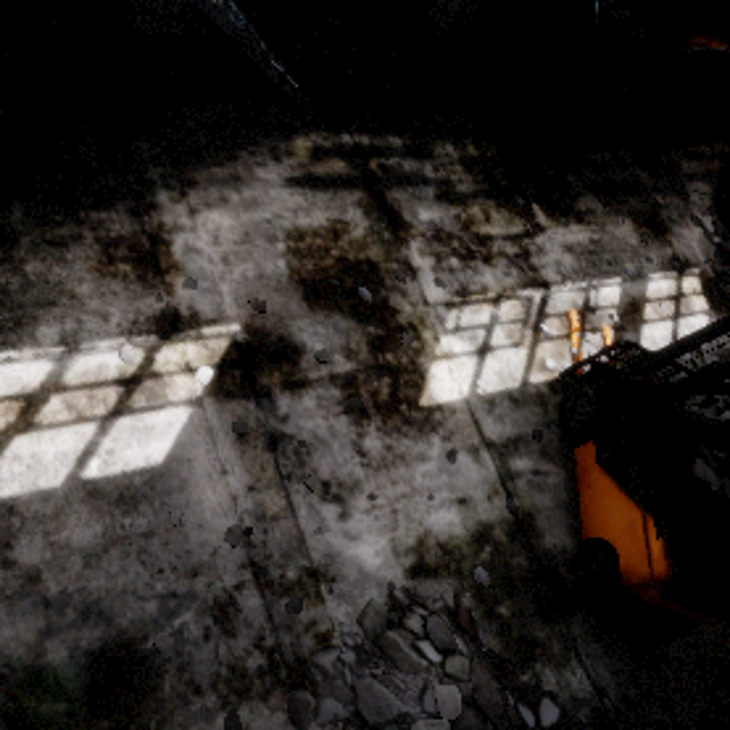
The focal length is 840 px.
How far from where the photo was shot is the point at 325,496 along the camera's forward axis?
829cm

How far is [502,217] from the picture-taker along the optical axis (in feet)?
38.7

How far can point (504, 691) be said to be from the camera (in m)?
8.36

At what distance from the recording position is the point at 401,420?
30.3 feet

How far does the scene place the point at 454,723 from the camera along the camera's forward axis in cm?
761

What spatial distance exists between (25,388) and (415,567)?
4.09m

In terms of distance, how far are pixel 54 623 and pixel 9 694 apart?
564mm

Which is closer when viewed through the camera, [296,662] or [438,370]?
[296,662]

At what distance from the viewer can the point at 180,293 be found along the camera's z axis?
8.25 metres

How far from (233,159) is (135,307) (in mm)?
2458

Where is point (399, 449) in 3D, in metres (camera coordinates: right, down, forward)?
(0.29, 0.84, 9.06)

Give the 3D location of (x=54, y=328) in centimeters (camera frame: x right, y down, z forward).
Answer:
(-283, -34, 732)

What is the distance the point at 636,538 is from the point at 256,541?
3.91 m

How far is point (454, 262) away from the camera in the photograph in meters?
10.8

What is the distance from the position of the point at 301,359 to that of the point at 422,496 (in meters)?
1.85

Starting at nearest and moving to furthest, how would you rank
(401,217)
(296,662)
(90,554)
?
(90,554) < (296,662) < (401,217)

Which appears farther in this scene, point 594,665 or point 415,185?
point 415,185

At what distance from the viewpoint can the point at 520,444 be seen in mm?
10112

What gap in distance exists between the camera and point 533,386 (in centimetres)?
1066

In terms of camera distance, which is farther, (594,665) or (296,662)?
(594,665)

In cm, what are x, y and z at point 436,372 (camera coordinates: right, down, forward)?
(74, 5, 982)

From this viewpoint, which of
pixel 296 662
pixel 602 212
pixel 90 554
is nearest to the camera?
pixel 90 554

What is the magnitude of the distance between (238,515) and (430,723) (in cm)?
231
